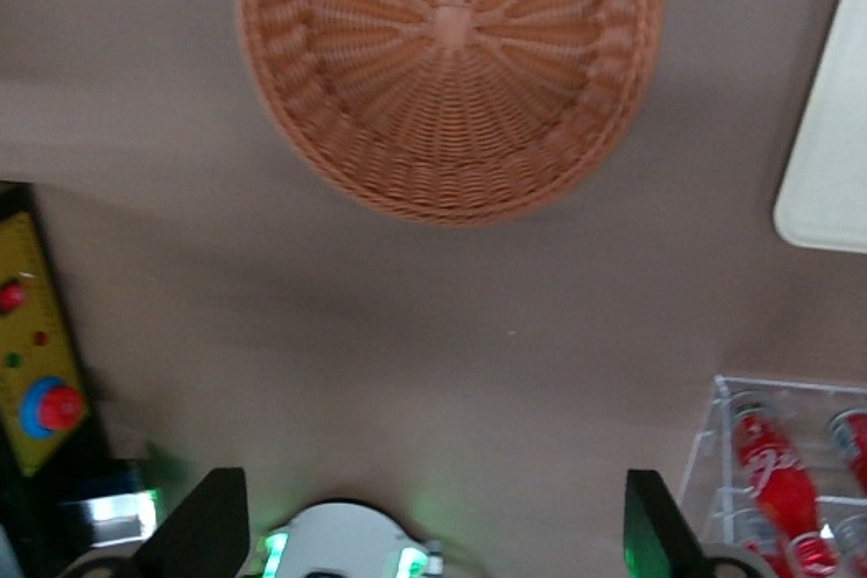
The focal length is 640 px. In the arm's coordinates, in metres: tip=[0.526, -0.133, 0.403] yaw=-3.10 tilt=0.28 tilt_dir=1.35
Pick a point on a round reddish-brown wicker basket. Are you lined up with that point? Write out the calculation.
Round reddish-brown wicker basket: at (447, 33)
Spot straight below the gripper: (506, 130)
Offset right in the picture ≈ -0.044 m
Offset up in the picture ≈ 0.074 m
Picture right, in the arm's axes = (cos(yaw), sin(yaw)) = (cos(-3.10), sin(-3.10)) = (-0.999, -0.042)
Picture up, in the arm's axes = (-sin(yaw), cos(yaw)) = (0.042, -0.999)
Move = offset right × picture right + offset up × picture up = -0.044 × (-0.999, -0.042) + 0.074 × (0.042, -0.999) = (0.047, -0.072) m
Goal = tip + move = (0.526, -0.133) + (0.047, -0.072) = (0.573, -0.205) m
Distance to move = √(0.047² + (-0.072)²) = 0.086 m
Lined up (within 0.02 m)? 0.086 ≥ 0.02, so no
